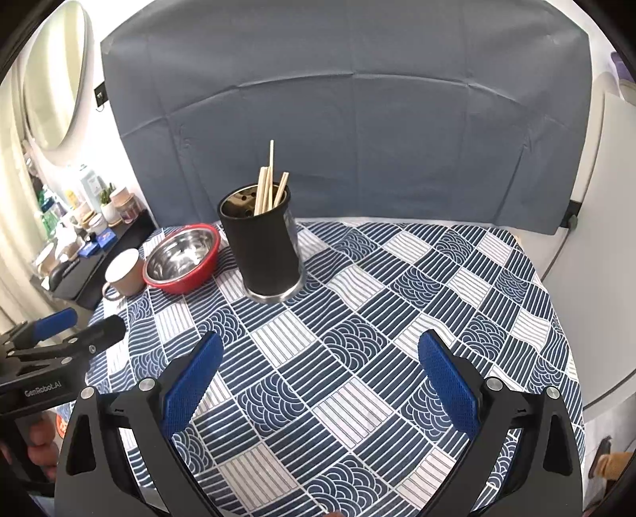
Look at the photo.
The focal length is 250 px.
For point (348, 468) versus point (308, 436), the deeper object is point (308, 436).
Comparing how far point (421, 394) and point (405, 439) are from the camera, the farther is point (421, 394).
Of the pair point (225, 459) and point (238, 151), the one farther out is point (238, 151).
The actual distance between point (421, 394) and point (308, 436) is close to 152 mm.
